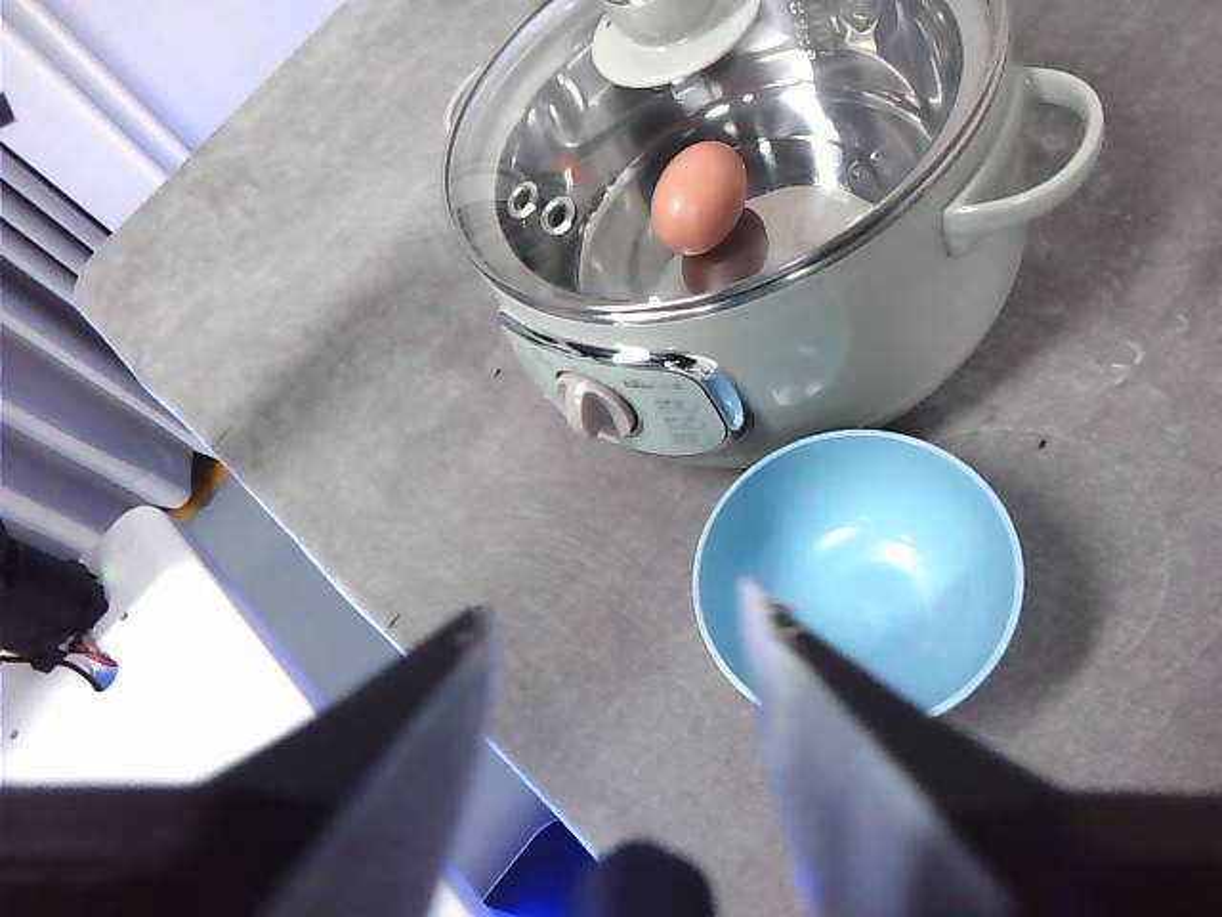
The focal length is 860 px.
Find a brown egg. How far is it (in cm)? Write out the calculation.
Position in the image: (701, 186)
Endpoints: (673, 251), (725, 145)
Size in the image = sqrt((725 - 673)^2 + (251 - 145)^2) = 118 px
Physical size ≈ 5.5 cm
Depth = focal length * physical size / size in the image = 860 * 5.5 / 118 = 40.1 cm
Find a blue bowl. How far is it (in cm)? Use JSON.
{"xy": [867, 530], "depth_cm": 36.7}
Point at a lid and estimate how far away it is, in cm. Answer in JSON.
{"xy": [842, 100], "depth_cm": 42.2}
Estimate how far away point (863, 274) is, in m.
0.30
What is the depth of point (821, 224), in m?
0.44
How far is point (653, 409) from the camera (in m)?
0.35
